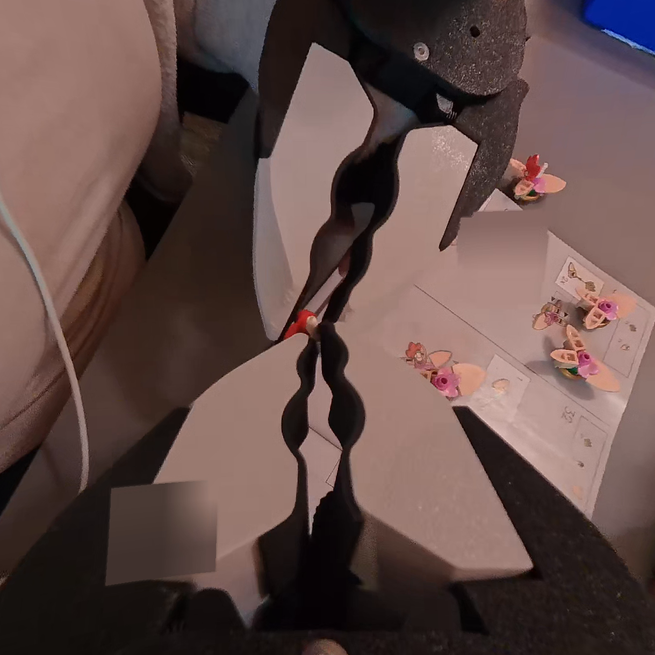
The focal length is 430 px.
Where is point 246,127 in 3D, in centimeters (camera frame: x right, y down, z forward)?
(-4.8, -11.5, 26.7)

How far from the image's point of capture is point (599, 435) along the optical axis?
0.756ft

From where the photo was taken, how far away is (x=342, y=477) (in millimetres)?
77

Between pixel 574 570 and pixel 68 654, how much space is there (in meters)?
0.069

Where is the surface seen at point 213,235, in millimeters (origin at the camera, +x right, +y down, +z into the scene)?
(-59, -46, 230)

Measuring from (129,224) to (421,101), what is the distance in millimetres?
160

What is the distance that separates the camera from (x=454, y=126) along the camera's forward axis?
0.160 meters

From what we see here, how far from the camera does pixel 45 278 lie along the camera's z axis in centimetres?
14.7

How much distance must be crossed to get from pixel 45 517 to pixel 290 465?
0.138 metres

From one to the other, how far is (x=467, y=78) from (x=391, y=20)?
3.1 cm

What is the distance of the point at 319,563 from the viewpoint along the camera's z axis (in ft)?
0.561

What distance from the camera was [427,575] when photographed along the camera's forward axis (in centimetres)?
6.0

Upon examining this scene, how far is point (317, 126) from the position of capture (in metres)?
0.143

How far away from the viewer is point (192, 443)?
8.3cm

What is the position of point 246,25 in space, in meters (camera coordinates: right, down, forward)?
(-0.042, -0.153, 0.240)

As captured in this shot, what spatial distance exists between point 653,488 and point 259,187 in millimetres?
249

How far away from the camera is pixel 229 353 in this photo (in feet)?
0.667
